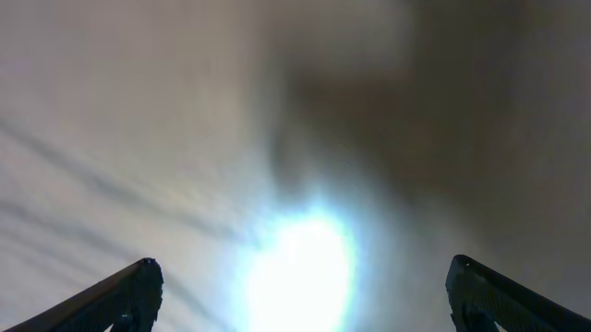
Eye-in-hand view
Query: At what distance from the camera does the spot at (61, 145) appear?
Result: 18.7 cm
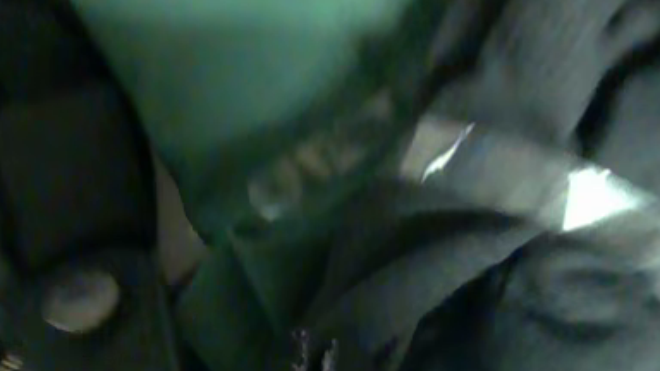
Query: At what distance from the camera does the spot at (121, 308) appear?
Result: 13.4 cm
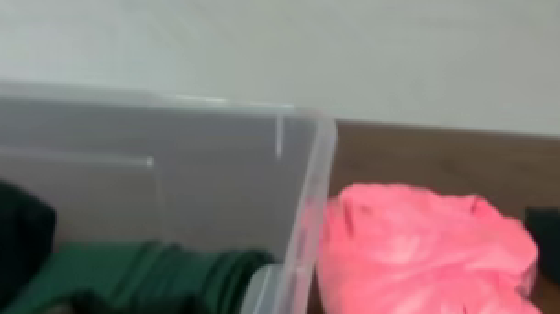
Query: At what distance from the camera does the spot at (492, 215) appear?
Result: 44.4 cm
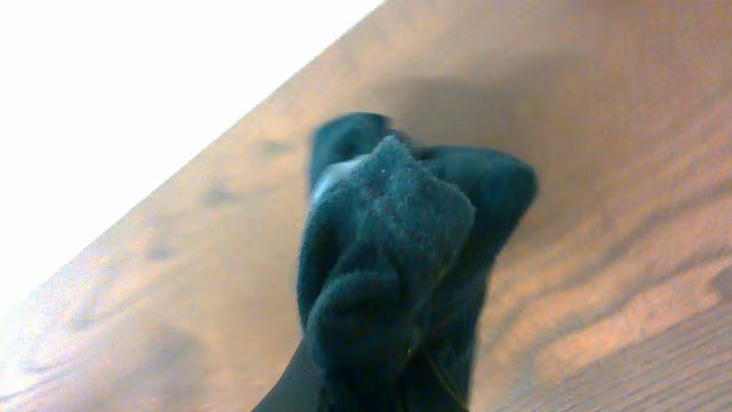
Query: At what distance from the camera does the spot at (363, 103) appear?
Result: 33.3 cm
